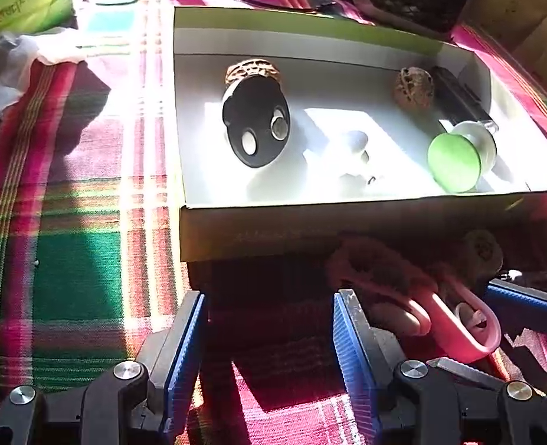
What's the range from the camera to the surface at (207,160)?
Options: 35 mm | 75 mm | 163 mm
163 mm
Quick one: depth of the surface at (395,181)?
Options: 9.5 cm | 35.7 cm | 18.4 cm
18.4 cm
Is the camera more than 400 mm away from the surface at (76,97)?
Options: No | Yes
No
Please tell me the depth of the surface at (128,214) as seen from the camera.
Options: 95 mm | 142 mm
142 mm
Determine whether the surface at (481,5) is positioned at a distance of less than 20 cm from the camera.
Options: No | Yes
No
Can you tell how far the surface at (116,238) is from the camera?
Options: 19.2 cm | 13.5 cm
13.5 cm
